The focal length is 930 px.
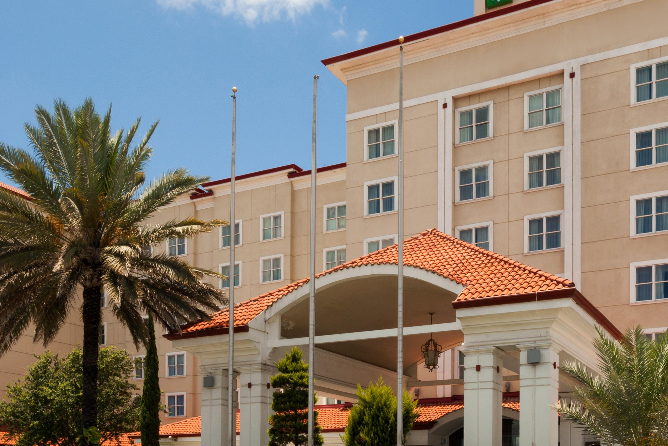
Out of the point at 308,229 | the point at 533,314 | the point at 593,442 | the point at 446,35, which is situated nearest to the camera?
the point at 533,314

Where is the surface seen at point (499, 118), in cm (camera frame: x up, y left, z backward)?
(485, -768, -4281)

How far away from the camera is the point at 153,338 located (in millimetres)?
32875

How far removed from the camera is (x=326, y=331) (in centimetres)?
3019

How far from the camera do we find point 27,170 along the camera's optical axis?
3074 cm

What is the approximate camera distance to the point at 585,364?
27.0 metres

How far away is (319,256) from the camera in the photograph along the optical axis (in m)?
53.2

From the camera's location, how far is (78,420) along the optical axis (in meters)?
47.2

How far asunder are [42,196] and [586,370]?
711 inches

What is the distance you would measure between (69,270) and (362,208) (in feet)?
59.9

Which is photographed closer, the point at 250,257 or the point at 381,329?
the point at 381,329

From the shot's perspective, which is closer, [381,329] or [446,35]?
[381,329]

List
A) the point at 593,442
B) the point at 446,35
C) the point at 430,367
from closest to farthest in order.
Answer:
the point at 430,367 < the point at 593,442 < the point at 446,35

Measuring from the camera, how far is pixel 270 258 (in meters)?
56.1

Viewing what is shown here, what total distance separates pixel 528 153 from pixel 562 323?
62.4 ft

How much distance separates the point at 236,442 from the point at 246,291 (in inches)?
906

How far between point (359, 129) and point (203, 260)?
17.3 metres

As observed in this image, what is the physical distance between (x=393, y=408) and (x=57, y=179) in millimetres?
14047

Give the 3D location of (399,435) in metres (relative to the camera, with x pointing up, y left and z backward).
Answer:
(-5.17, -1.61, -23.01)

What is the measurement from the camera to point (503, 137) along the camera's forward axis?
42.5 meters

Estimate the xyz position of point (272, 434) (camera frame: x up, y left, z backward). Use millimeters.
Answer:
(-5953, 1706, -26878)

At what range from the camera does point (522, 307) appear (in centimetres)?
2327

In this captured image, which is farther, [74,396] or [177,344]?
[74,396]
